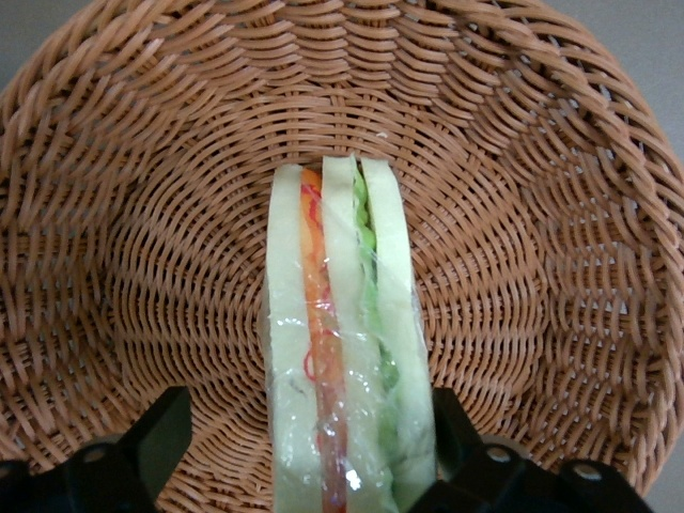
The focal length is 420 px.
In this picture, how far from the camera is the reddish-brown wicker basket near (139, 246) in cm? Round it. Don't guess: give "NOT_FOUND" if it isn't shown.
20 centimeters.
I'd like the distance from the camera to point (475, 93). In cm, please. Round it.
16 centimeters.
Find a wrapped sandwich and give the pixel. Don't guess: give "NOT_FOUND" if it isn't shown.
(347, 362)
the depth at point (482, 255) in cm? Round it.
19 centimeters.
